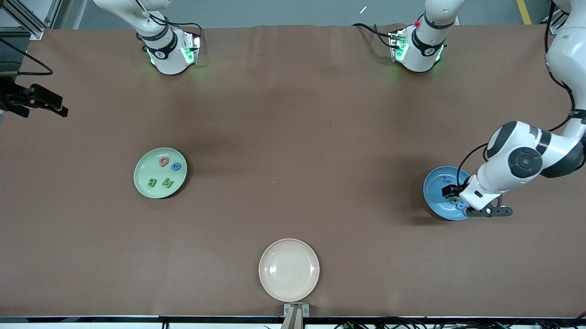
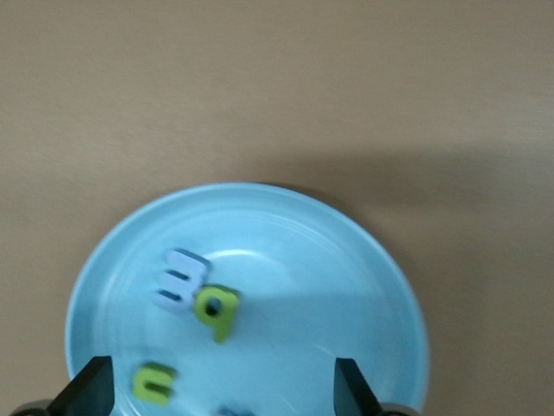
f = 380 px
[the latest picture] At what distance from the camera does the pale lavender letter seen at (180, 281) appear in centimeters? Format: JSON {"estimate_cm": 21.8}
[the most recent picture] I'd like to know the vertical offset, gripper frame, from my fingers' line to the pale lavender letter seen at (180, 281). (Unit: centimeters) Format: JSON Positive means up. {"up_cm": 3.1}
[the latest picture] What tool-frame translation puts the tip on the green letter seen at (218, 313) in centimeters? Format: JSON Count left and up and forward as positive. {"left_cm": 0.7, "up_cm": 1.2, "forward_cm": 5.7}
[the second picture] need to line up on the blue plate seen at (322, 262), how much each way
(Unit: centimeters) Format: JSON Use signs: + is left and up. {"left_cm": -5.3, "up_cm": 4.3}
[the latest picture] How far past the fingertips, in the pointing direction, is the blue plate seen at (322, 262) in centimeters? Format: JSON {"estimate_cm": 5.2}
